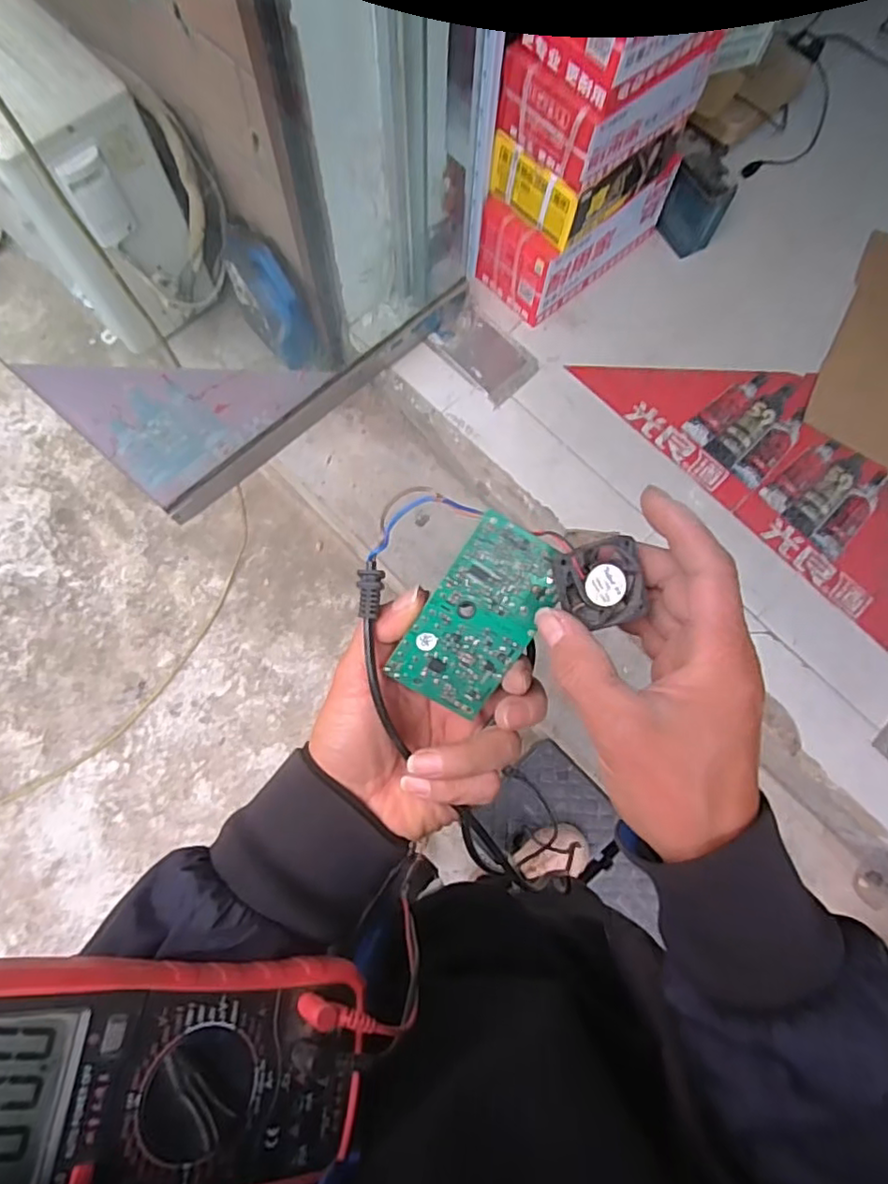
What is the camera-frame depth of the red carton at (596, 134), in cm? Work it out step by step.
Edge pixels: (498, 106), (696, 106)
Physical span parallel to the image plane: about 33.3 cm
Span in the image = 696 - 498 = 198 px
Focal length: about 610 px
Depth = focal length * physical span / span in the image = 610 * 33.3 / 198 = 102.6 cm
